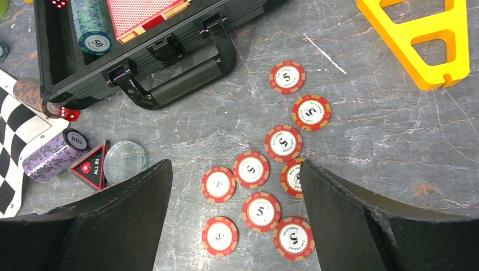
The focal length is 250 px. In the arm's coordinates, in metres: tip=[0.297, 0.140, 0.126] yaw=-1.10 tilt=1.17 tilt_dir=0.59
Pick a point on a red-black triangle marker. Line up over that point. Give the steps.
Red-black triangle marker: pixel (87, 167)
Where the gripper would land: (265, 180)
Gap right in the picture ≈ -0.232 m
Gap up in the picture ≈ 0.020 m
Picture right, in the arm's axes = (cos(yaw), sin(yaw)) = (cos(-1.10), sin(-1.10)) = (0.454, -0.891)
Picture up, in the arm's axes = (-sin(yaw), cos(yaw)) = (0.891, 0.454)
Move = gap right · picture right + gap up · picture up = -0.232 · (0.454, -0.891) + 0.020 · (0.891, 0.454) = (-0.088, 0.216) m
New position = tip + move = (0.297, 0.140) + (-0.088, 0.216) = (0.209, 0.356) m
Length of the move = √((-0.088)² + 0.216²) = 0.233 m
Already lined up (within 0.02 m)? 0.233 ≥ 0.02, so no
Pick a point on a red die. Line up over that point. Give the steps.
Red die: pixel (70, 115)
Where the gripper would land: (265, 180)
Gap right in the picture ≈ -0.270 m
Gap up in the picture ≈ 0.094 m
Picture right, in the arm's axes = (cos(yaw), sin(yaw)) = (cos(-1.10), sin(-1.10)) = (0.454, -0.891)
Picture up, in the arm's axes = (-sin(yaw), cos(yaw)) = (0.891, 0.454)
Move = gap right · picture right + gap up · picture up = -0.270 · (0.454, -0.891) + 0.094 · (0.891, 0.454) = (-0.039, 0.283) m
New position = tip + move = (0.297, 0.140) + (-0.039, 0.283) = (0.258, 0.423) m
Length of the move = √((-0.039)² + 0.283²) = 0.286 m
Already lined up (within 0.02 m)? 0.286 ≥ 0.02, so no
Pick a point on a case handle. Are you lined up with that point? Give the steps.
Case handle: pixel (210, 70)
Where the gripper would land: (265, 180)
Gap right in the picture ≈ -0.057 m
Gap up in the picture ≈ 0.124 m
Picture right, in the arm's axes = (cos(yaw), sin(yaw)) = (cos(-1.10), sin(-1.10)) = (0.454, -0.891)
Picture up, in the arm's axes = (-sin(yaw), cos(yaw)) = (0.891, 0.454)
Move = gap right · picture right + gap up · picture up = -0.057 · (0.454, -0.891) + 0.124 · (0.891, 0.454) = (0.085, 0.107) m
New position = tip + move = (0.297, 0.140) + (0.085, 0.107) = (0.382, 0.247) m
Length of the move = √(0.085² + 0.107²) = 0.137 m
Lined up (within 0.02 m)? 0.137 ≥ 0.02, so no
